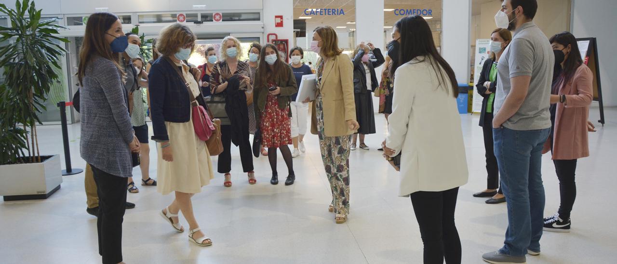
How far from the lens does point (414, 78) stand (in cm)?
220

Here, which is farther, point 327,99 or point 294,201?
point 294,201

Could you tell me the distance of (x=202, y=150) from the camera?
3367 millimetres

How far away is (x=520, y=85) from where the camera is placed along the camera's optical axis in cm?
258

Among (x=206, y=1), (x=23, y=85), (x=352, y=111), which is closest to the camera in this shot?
(x=352, y=111)

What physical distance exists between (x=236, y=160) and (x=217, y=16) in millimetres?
5399

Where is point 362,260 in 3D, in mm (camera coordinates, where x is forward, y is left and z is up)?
(3068, -358, -851)

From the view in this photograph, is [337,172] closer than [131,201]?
Yes

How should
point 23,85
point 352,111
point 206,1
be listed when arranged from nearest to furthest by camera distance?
point 352,111 < point 23,85 < point 206,1

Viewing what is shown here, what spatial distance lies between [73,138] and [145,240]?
633cm

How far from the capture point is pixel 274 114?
5.06m

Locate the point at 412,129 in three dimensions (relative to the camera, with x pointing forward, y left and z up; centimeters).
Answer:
(223, -50, 1)

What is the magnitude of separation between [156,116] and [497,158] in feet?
7.20

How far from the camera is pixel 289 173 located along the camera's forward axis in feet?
17.1

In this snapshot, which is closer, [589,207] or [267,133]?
[589,207]

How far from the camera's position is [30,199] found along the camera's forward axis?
4.70 m

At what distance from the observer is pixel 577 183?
4.86 m

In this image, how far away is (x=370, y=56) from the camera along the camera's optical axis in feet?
23.3

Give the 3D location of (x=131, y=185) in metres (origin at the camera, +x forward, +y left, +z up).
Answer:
(4.92, 1.87, -0.57)

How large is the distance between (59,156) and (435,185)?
436 cm

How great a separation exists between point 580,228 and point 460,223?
878 millimetres

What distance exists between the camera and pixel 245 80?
4.93m

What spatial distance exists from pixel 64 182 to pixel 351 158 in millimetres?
3600
